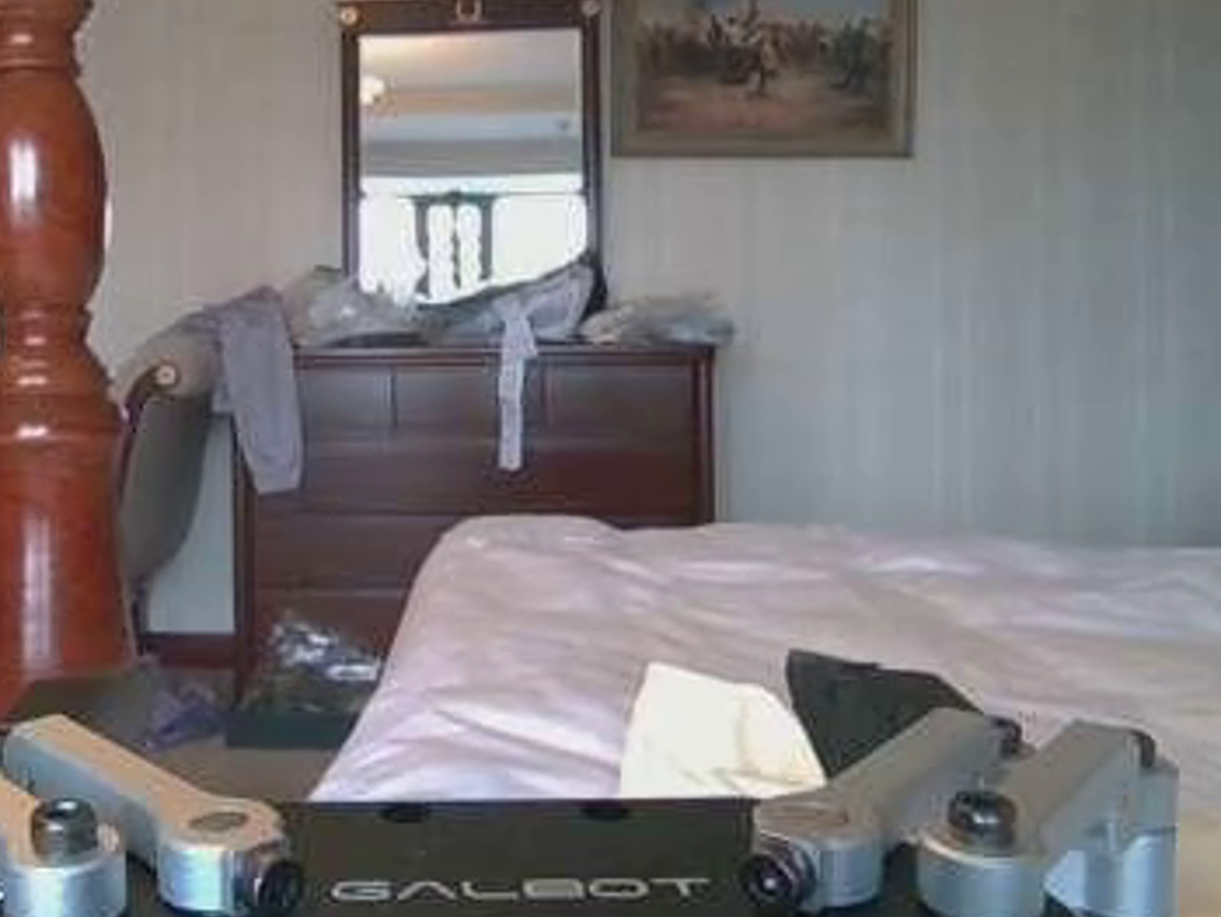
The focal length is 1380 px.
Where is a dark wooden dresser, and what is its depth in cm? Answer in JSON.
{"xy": [402, 420], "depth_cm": 331.7}
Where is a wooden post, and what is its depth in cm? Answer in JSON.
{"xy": [43, 434], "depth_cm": 76.2}
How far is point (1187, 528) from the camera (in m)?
3.63
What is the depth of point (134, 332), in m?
3.86
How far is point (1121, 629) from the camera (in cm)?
119.4
